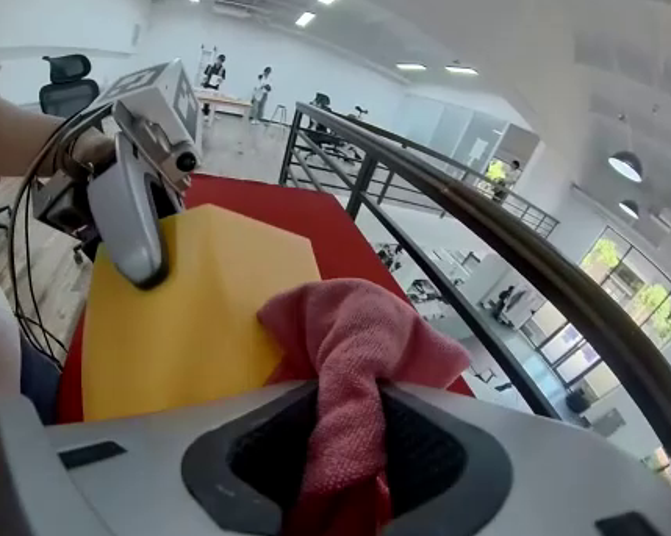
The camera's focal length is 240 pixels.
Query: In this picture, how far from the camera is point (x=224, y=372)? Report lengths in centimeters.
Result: 10.6 centimeters
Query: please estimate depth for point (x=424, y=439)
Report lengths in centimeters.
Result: 6.3 centimeters
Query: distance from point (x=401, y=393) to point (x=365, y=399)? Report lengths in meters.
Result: 0.015 meters
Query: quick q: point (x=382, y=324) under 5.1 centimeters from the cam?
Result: No
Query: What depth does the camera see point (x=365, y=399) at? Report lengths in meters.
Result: 0.087 meters
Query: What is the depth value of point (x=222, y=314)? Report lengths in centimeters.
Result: 11.9 centimeters
